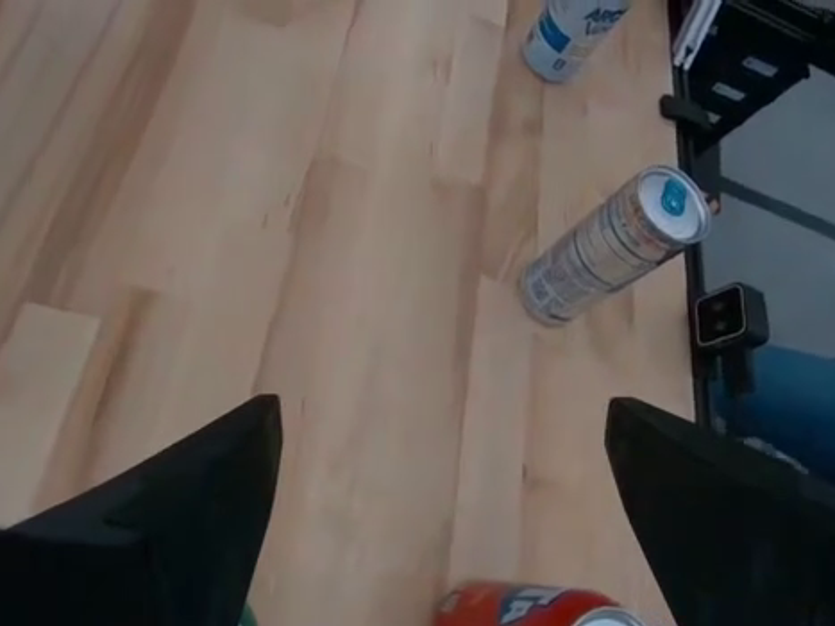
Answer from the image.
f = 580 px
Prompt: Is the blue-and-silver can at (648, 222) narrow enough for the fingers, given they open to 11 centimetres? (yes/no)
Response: Yes

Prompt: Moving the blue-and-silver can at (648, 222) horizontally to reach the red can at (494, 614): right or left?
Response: left

